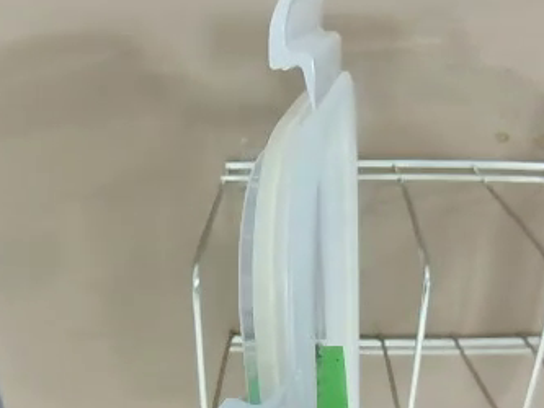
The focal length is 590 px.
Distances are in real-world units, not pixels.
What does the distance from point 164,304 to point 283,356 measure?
0.588ft

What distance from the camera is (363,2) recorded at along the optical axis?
9.40 inches

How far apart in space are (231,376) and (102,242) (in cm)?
9.4

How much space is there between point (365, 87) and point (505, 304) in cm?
12.9

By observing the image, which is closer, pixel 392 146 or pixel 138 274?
pixel 392 146

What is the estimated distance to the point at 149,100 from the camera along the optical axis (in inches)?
10.05

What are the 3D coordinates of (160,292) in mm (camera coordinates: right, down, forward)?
(-54, 43, 284)

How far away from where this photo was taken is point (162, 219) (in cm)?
27.2

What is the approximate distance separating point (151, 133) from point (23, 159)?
65 mm

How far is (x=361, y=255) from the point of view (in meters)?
0.273

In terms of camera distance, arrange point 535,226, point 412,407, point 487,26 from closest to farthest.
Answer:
point 487,26, point 535,226, point 412,407

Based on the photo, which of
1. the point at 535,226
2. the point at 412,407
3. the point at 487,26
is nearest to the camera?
the point at 487,26

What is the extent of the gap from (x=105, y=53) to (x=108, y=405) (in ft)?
0.615

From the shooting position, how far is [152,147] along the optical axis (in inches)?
10.32

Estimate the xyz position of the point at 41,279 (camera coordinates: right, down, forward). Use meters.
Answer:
(-0.117, 0.037, 0.285)

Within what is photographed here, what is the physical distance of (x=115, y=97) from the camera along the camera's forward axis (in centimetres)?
25.5

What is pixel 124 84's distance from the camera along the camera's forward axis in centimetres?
25.4

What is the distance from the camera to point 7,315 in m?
0.292

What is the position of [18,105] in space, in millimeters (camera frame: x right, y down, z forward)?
(-118, -48, 258)

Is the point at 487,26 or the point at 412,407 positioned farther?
the point at 412,407

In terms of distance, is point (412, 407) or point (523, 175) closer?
point (523, 175)

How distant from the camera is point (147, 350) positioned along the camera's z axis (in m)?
0.295
